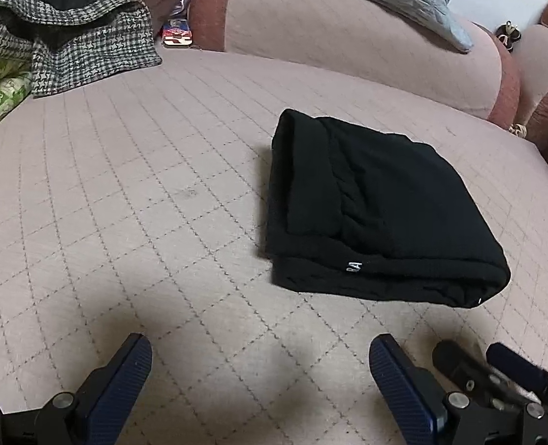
Who is nearer to the camera, point [358, 441] or point [112, 111]?
point [358, 441]

Looking at this photo, would you say point [147, 253] is nearer to the camera than point [34, 121]? Yes or no?
Yes

camera to point [336, 338] distance pls
Give it in centimeters. Just the number.
18.4

Depth reading at point [313, 319] (centimeters)? Just the number.
19.1

Estimate the true distance between point [34, 121] and point [17, 391]. Give it in centimeters. Just the number.
37.1

Compute the norm of the vector from point [358, 441] to point [336, 338]. Give it in centimeters. Just the number.
6.9

From the camera, how far is point [17, 391] (centimeters)? Just the number.
11.6

